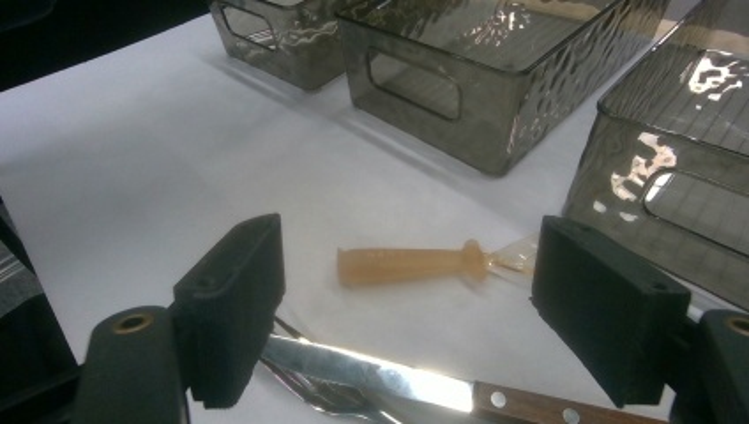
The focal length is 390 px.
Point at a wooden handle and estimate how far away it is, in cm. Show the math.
Pixel: (368, 265)
Edges: (338, 266), (486, 260)
Span in pixels = √((486 - 338)² + (266 - 260)²) = 148 px
Real span ≈ 7.9 cm
Distance = focal length × real span / span in pixels = 390 × 7.9 / 148 = 20.8 cm
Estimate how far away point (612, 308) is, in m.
0.072
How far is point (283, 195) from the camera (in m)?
0.267
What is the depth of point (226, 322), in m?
0.064
